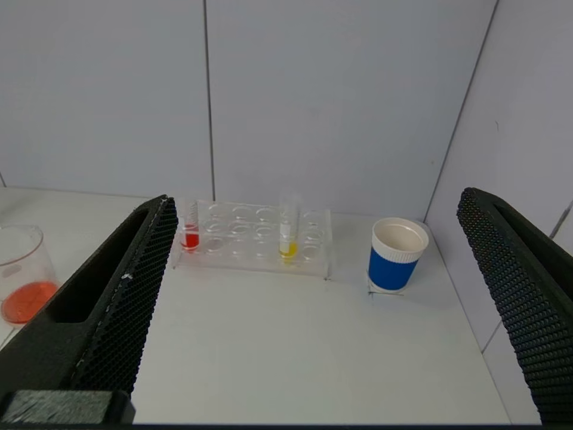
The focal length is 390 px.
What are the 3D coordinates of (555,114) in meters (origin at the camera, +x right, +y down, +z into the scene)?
(0.274, -0.102, 0.393)

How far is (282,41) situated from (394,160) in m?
0.27

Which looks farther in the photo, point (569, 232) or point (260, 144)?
point (260, 144)

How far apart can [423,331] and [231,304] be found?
0.26 metres

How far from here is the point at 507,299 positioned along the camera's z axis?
0.318 feet

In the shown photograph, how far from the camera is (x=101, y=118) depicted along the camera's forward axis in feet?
2.12

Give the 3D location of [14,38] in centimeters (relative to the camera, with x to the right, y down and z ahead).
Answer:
(-40.4, -26.2, 57.7)

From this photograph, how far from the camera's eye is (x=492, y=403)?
0.44m

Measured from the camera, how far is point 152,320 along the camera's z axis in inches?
19.79

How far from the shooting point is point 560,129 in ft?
1.26

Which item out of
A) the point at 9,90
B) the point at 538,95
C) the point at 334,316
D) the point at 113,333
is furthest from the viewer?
the point at 9,90

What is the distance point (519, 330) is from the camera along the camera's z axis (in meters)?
0.09

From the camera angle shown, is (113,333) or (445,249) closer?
(113,333)

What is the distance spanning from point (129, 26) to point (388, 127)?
0.42 meters

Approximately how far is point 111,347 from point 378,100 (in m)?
0.59

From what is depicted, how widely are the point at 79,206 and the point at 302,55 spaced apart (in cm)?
46.6

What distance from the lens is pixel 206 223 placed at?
26.08 inches

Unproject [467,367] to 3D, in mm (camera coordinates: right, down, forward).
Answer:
(224, 189, 475)

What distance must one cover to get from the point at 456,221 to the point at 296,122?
0.30 m

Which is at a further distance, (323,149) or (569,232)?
(323,149)

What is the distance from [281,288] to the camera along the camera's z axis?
1.845 feet

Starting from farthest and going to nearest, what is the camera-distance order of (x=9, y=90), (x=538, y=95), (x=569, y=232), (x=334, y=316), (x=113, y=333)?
(x=9, y=90) > (x=334, y=316) > (x=538, y=95) > (x=569, y=232) > (x=113, y=333)

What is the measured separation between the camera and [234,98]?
0.61 metres
